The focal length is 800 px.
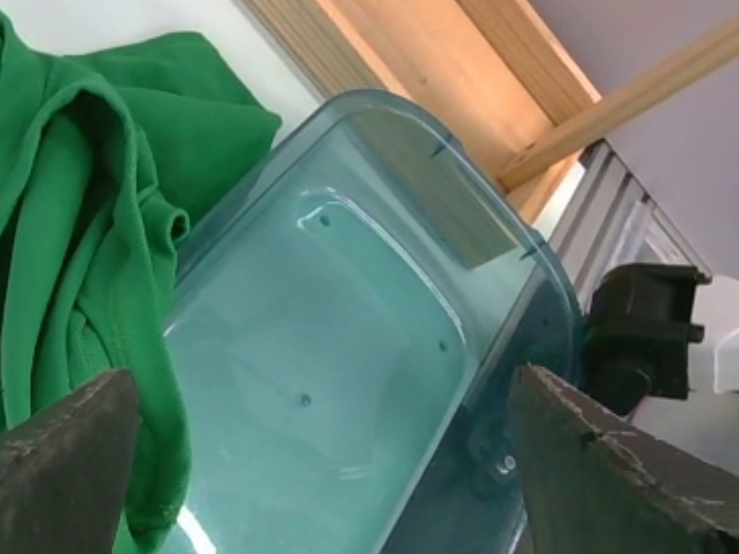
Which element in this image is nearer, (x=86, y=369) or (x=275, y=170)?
(x=86, y=369)

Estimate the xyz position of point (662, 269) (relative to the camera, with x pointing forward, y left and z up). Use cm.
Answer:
(54.5, -19.7, 0.5)

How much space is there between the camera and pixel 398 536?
504 mm

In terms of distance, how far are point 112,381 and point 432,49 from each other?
2.038ft

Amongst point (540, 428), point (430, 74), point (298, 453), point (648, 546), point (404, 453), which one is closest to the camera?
point (648, 546)

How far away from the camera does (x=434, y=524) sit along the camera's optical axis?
0.505 m

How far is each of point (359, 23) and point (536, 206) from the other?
0.692ft

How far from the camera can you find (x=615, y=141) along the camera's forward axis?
2.719 ft

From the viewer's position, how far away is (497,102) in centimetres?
74.0

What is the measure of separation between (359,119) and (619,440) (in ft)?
1.429

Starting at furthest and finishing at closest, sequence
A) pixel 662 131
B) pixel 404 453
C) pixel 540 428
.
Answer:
pixel 662 131, pixel 404 453, pixel 540 428

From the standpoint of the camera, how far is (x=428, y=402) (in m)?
0.568

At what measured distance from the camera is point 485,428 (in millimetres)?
564

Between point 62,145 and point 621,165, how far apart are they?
0.614m

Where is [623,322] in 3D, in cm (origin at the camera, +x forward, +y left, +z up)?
(52.1, -16.4, -3.0)

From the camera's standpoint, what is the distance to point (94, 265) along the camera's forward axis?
1.203 feet

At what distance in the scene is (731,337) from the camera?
1.610 feet

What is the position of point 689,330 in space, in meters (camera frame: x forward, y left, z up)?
(0.501, -0.198, -0.034)

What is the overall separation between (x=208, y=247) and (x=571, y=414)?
0.999 feet

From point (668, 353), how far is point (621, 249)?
0.290 meters

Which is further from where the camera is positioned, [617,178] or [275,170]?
[617,178]

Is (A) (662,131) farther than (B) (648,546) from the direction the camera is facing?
Yes

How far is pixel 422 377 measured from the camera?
22.50 inches
